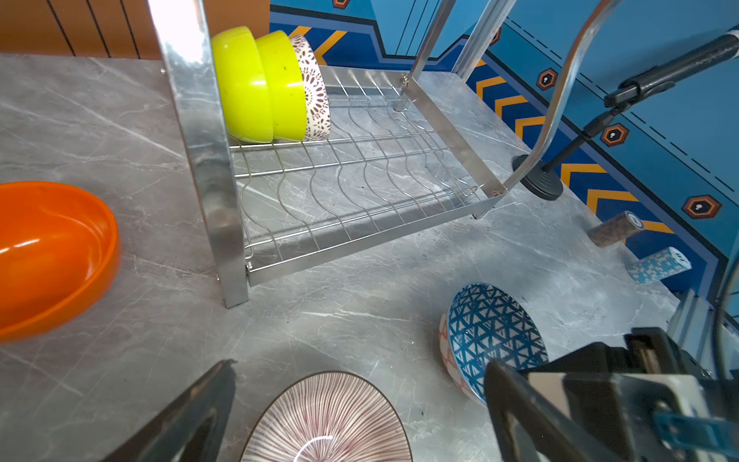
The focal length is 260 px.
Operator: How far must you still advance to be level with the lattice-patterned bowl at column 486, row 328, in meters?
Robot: 0.151 meters
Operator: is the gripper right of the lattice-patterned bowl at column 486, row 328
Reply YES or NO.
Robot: NO
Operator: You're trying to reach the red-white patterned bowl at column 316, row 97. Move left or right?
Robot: left
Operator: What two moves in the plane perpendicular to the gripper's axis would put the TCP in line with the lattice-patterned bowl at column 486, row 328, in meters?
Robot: 0.142 meters to the right / 0.141 meters down
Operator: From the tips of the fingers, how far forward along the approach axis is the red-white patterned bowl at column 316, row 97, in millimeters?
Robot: 255 millimeters
